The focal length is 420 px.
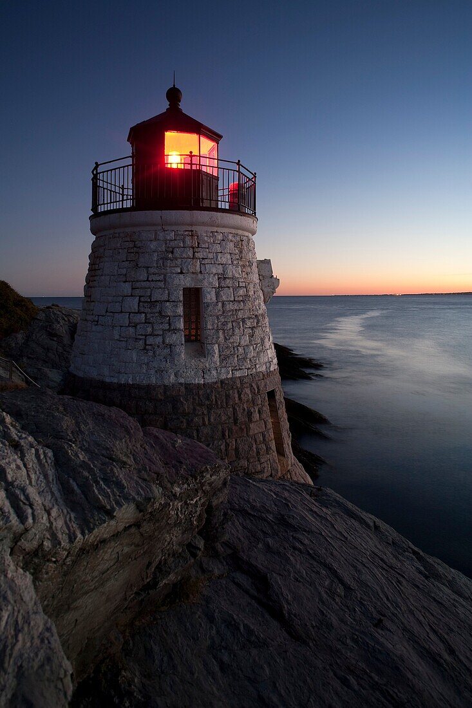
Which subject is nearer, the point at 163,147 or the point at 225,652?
the point at 225,652

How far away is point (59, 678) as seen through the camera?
6.97 feet

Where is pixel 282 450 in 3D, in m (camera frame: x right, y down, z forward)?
(0.93, 1.95, 8.36)

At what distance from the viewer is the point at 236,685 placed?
3.24 metres

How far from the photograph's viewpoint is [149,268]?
22.3ft

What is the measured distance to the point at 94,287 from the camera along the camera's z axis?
7.34m

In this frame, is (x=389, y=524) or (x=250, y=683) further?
(x=389, y=524)

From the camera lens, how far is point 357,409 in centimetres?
2469

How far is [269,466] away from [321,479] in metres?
9.28

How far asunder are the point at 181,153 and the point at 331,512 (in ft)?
21.2

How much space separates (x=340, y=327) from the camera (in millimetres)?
77750

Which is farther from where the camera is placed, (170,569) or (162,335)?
(162,335)

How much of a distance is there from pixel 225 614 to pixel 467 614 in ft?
12.7

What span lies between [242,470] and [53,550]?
4.71 metres

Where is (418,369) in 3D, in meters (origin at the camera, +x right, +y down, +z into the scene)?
(16.40, 1.42, 37.41)

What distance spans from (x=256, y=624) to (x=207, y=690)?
2.66 ft

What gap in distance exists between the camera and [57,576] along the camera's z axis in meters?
2.61

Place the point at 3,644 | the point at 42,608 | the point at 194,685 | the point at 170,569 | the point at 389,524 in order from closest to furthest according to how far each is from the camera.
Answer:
the point at 3,644 → the point at 42,608 → the point at 194,685 → the point at 170,569 → the point at 389,524

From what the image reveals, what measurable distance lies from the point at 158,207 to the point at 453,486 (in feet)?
48.9

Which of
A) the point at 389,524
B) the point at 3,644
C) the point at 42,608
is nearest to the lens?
the point at 3,644

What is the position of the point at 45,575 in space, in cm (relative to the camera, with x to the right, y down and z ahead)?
(-116, 134, 253)

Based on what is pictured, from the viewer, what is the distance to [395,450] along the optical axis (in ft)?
62.0

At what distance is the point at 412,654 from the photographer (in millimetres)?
4297
